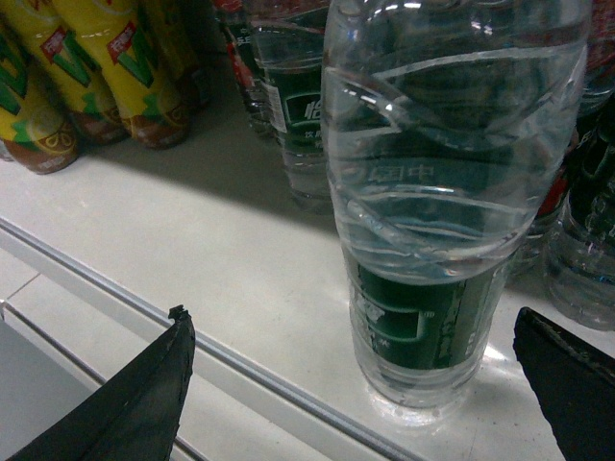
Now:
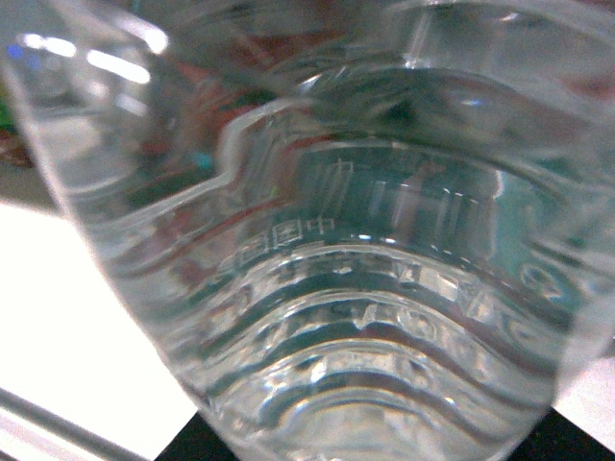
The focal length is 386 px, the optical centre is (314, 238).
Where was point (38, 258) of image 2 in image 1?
[154, 216]
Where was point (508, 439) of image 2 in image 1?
on the gripper
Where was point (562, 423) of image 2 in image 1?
on the gripper
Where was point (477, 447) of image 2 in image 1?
on the gripper
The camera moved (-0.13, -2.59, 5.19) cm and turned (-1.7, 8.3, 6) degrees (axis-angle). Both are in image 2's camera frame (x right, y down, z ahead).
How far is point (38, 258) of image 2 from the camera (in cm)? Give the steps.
Same point in image 1: (154, 216)
Lens distortion: small
With the camera's turn undone = (154, 216) rotated by (1.7, -8.3, -6) degrees = (81, 224)
Disparity in x = 81 - 38 = 43 px
Pixels from centre = 81 - 314 = -233 px
Depth = (focal length · move right - pixels from centre · move ahead) / disparity = (386 · (-0.13) - (-233) · 5.19) / 43 = (-50.18 - (-1209.27)) / 43 = 1159.09 / 43 = 27.0 cm
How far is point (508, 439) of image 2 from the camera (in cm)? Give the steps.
Same point in image 1: it moves with the camera, so can't triangulate
Estimated depth ≈ 6.3 cm
